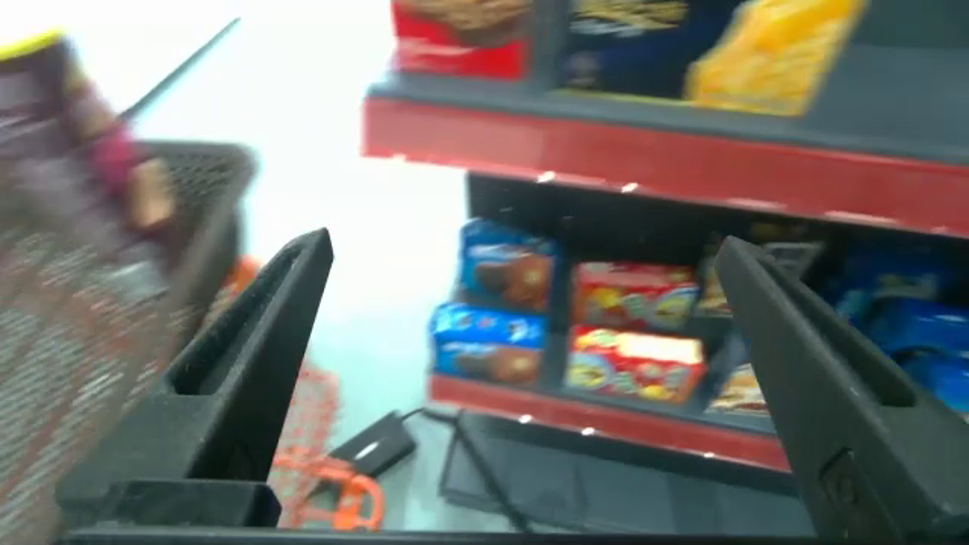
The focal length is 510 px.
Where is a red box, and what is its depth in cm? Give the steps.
Position in the image: (462, 38)
Edge pixels: (397, 39), (526, 39)
Span in pixels = 526 − 397 = 129 px
Physical span ≈ 8.9 cm
Distance = focal length × physical span ÷ span in pixels = 510 × 8.9 ÷ 129 = 35.2 cm
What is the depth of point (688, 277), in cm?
64.8
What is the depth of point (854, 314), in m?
0.620
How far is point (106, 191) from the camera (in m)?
0.327
